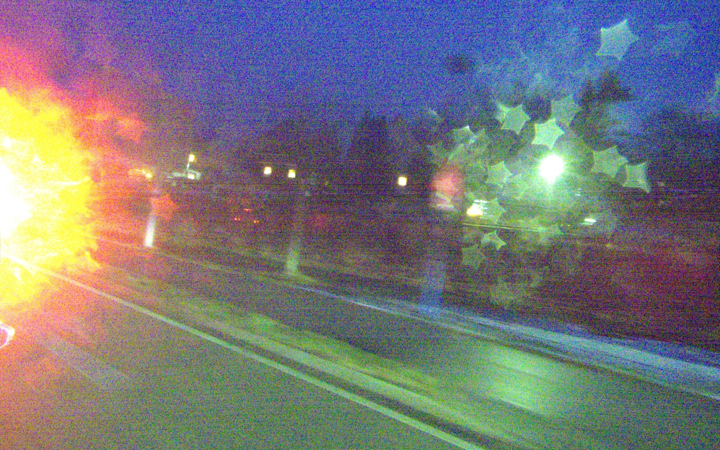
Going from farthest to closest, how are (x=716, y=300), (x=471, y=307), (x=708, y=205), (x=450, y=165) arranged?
(x=708, y=205), (x=716, y=300), (x=471, y=307), (x=450, y=165)

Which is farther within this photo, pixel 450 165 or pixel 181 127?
pixel 181 127

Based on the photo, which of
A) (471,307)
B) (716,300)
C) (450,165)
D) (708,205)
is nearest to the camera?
(450,165)

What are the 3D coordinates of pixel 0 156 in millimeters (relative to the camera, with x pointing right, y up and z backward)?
(-20528, 4327, -21047)

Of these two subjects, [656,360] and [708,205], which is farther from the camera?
[708,205]

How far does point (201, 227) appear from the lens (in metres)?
19.6

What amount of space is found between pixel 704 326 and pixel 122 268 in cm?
1778

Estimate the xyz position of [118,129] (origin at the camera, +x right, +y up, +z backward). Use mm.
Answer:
(-7600, 3178, -11574)

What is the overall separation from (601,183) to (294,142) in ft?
89.9

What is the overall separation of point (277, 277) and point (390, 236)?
7.28 metres

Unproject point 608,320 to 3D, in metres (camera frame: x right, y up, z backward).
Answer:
(9.14, -3.05, -13.69)

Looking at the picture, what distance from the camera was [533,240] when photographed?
1491 cm

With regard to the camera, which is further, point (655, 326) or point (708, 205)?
point (708, 205)

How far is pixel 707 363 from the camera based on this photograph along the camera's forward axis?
8309 mm

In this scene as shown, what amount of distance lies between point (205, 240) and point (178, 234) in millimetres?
1830

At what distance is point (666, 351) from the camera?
9.29m

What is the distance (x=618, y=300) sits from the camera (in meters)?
13.8

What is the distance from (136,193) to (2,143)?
707 cm

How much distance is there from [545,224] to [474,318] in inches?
815

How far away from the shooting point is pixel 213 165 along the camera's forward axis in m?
57.5

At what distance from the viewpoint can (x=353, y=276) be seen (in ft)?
53.9

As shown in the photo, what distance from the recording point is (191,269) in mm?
9321

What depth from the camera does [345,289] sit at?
10768 mm
